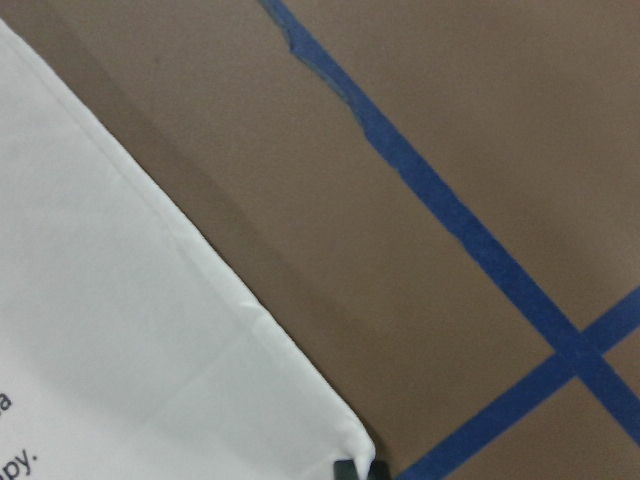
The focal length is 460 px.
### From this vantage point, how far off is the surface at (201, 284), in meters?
The camera is 0.169 meters from the surface at (201, 284).

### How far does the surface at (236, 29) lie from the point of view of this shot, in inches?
Somewhere near 6.6 inches.

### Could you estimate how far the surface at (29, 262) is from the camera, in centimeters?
Close to 17.9 centimeters.

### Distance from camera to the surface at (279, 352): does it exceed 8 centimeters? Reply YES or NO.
YES

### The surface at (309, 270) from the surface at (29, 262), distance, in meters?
It comes to 0.110 meters.

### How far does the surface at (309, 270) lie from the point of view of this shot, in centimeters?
The surface at (309, 270) sits about 16.5 centimeters away.

